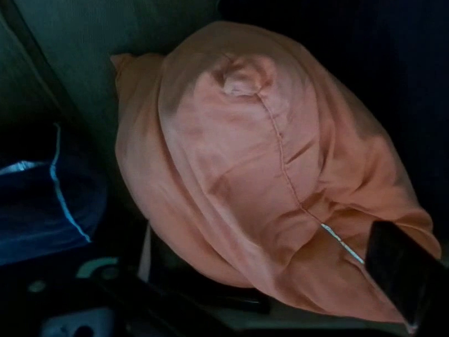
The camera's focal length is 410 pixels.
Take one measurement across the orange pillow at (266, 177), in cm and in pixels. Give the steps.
Physical span ≈ 25.4 cm
Endpoints: (187, 262), (348, 91)
Span in pixels = √((348 − 187)² + (262 − 91)²) = 235 px
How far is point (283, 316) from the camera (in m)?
0.564
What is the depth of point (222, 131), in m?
0.311
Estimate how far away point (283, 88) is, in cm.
29.0
